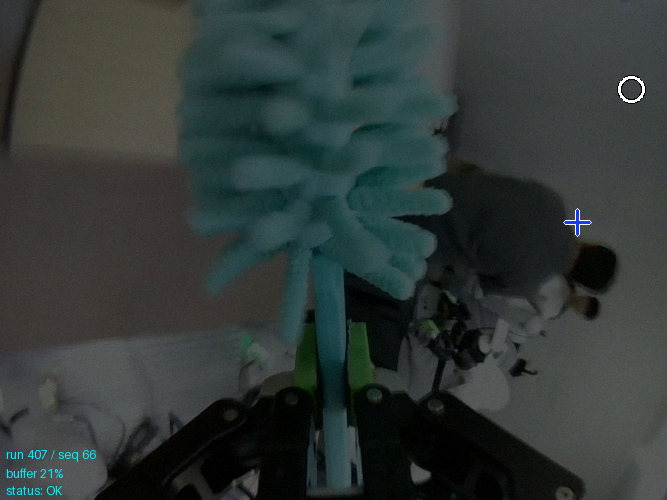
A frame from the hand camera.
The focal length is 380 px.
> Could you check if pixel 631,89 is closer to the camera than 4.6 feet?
no
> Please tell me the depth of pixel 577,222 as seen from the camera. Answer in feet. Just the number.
9.0
